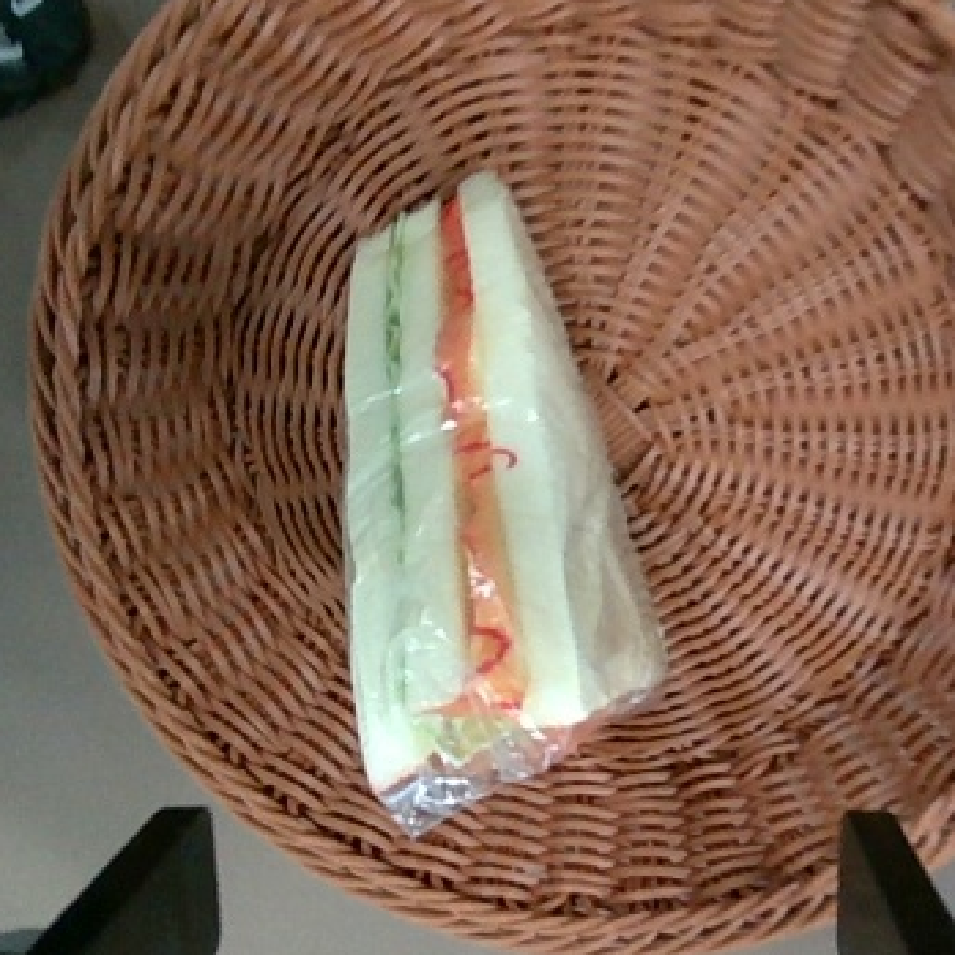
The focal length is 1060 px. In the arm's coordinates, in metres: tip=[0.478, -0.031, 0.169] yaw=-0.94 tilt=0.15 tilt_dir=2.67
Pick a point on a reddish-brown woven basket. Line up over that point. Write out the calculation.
Reddish-brown woven basket: at (830, 198)
Where the gripper would land: (588, 683)
Gap right in the picture ~ 0.051 m
Gap up in the picture ~ 0.099 m
Picture right, in the arm's axes = (cos(yaw), sin(yaw)) = (cos(-0.94), sin(-0.94)) = (0.590, -0.808)
Picture up, in the arm's axes = (-sin(yaw), cos(yaw)) = (0.808, 0.590)
Move = gap right * picture right + gap up * picture up = 0.051 * (0.590, -0.808) + 0.099 * (0.808, 0.590) = (0.110, 0.017) m
Target = tip + move = (0.478, -0.031) + (0.110, 0.017) = (0.588, -0.014) m
Length of the move = sqrt(0.110**2 + 0.017**2) = 0.111 m
Lined up already (within 0.02 m)? 0.111 >= 0.02, so no
